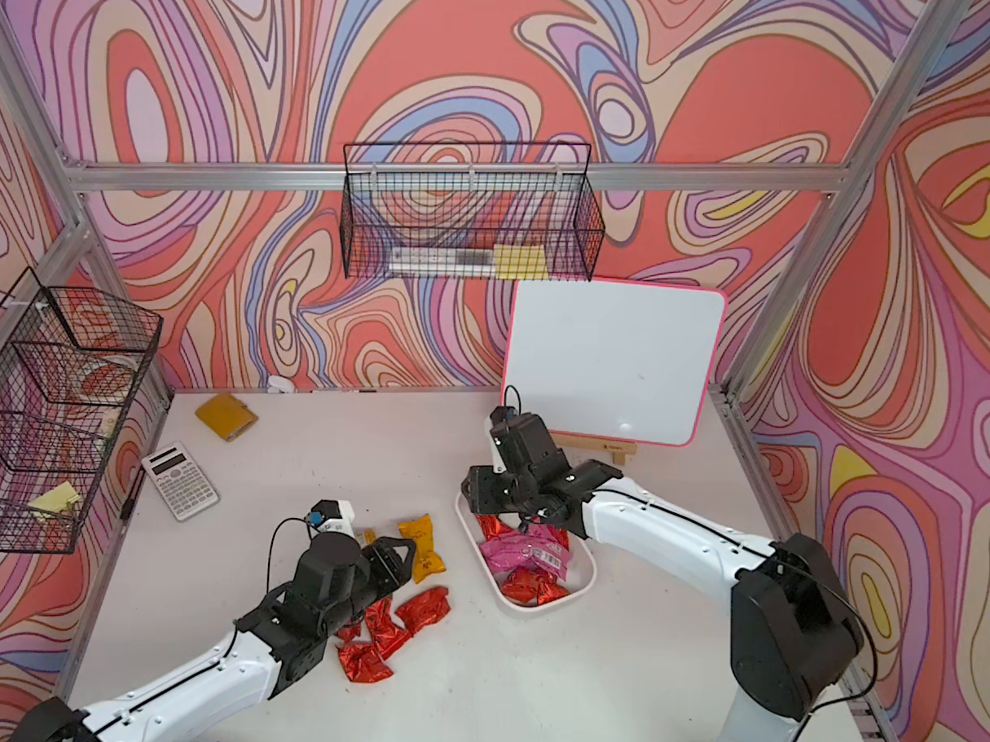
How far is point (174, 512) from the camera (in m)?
1.03
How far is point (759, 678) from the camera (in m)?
0.49
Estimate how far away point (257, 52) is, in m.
0.81
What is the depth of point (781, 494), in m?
1.11
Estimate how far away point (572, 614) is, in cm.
92.1
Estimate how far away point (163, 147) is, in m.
0.89
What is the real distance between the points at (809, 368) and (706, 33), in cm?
55.8
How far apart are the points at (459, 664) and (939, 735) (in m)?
0.63
